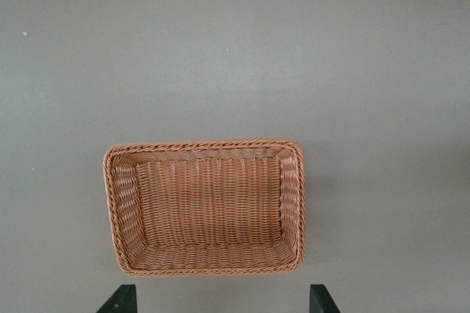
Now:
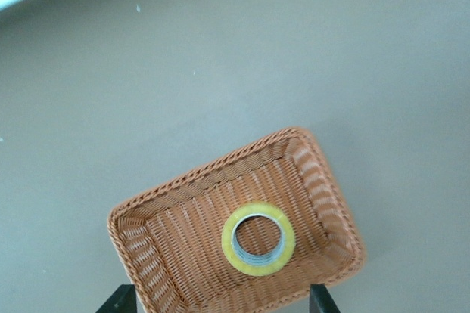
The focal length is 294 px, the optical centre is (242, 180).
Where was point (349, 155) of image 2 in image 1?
[327, 177]
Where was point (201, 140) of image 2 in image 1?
[210, 114]
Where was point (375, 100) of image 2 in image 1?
[369, 141]
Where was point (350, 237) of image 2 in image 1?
[298, 243]
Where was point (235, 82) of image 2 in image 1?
[260, 75]
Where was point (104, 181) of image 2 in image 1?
[111, 114]
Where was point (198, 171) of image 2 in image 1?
[198, 145]
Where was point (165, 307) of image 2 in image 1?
[129, 240]
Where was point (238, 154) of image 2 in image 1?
[237, 144]
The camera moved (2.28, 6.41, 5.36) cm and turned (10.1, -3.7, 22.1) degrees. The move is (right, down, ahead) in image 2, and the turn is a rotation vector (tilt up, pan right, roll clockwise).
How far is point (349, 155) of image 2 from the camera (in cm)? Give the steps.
Match in image 1: (327, 177)
Lens distortion: small
Without the rotation = (327, 177) rotated by (-10.1, 3.7, -22.1) degrees = (350, 192)
Shift in y = 192 - 155 = 37 px
Pixels from centre = 192 - 180 = 12 px
Depth = (focal length · move down - pixels from centre · move ahead) / shift = (294 · 6.41 - 12 · 5.36) / 37 = (1884.54 - 64.32) / 37 = 1820.22 / 37 = 49.2 cm
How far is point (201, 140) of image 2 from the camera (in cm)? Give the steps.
Match in image 1: (210, 114)
Lens distortion: small
Without the rotation = (210, 114) rotated by (-10.1, 3.7, -22.1) degrees = (217, 179)
Shift in y = 179 - 140 = 39 px
Pixels from centre = 179 - 180 = -1 px
Depth = (focal length · move down - pixels from centre · move ahead) / shift = (294 · 6.41 - (-1) · 5.36) / 39 = (1884.54 - (-5.36)) / 39 = 1889.9 / 39 = 48.5 cm
